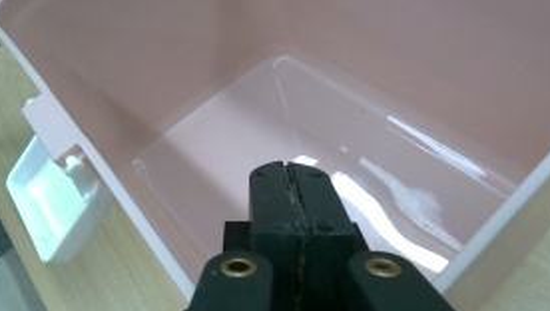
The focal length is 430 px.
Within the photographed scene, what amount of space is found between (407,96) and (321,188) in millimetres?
184

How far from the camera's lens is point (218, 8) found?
278 mm

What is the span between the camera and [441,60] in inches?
9.05

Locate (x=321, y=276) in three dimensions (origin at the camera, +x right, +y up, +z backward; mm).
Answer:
(8, -22, -79)

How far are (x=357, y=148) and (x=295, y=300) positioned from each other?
0.605 feet

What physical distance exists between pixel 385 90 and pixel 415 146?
4.4 cm

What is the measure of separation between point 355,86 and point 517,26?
111mm

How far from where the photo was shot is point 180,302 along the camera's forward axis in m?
0.218

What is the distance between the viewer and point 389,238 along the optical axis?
21.9cm

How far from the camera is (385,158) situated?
250 millimetres

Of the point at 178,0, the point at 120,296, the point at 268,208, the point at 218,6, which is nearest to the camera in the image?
the point at 268,208

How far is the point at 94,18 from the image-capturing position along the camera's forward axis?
0.229m

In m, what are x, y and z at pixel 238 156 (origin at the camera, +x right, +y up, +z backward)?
(-0.023, -0.001, -0.272)

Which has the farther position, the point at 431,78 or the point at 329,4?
the point at 329,4

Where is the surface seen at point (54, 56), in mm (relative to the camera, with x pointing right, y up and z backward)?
(-116, 52, -222)

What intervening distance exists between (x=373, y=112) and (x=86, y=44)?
0.172m

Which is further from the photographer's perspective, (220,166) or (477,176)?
(220,166)

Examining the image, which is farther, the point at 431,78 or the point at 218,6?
the point at 218,6

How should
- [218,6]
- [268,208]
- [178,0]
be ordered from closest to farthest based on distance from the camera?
[268,208] < [178,0] < [218,6]

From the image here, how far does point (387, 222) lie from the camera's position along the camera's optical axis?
224mm

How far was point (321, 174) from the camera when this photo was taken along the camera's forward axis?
0.107 meters

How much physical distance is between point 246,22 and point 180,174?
0.370ft

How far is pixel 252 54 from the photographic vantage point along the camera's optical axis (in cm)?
31.5
